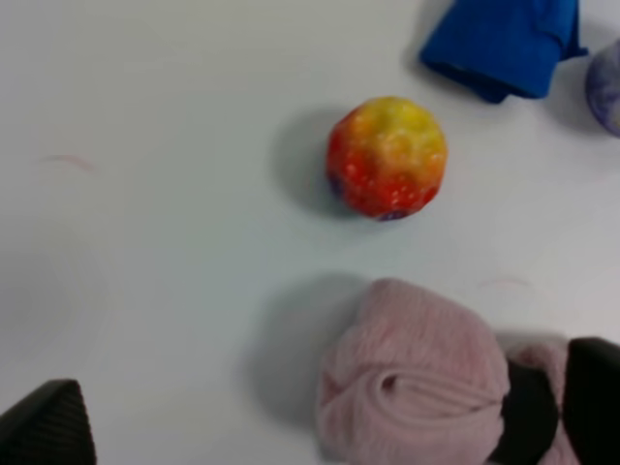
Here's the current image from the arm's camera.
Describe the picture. A blurry view of a white surface holding a shiny red and yellow ball, a fuzzy pink item, a blue object and part of a rounded purplish object, with black gripper fingers at the lower edges.
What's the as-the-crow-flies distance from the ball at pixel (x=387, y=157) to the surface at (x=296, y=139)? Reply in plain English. Straight-line distance, the ball at pixel (x=387, y=157) to the surface at (x=296, y=139): 82mm.
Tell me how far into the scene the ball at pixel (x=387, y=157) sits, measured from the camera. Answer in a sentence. Measured from the camera, the ball at pixel (x=387, y=157) is 318mm away.
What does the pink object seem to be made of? Soft, fuzzy fabric
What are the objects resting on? A white surface
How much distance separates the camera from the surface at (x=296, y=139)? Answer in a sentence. The estimated depth of the surface at (x=296, y=139) from the camera is 380mm.
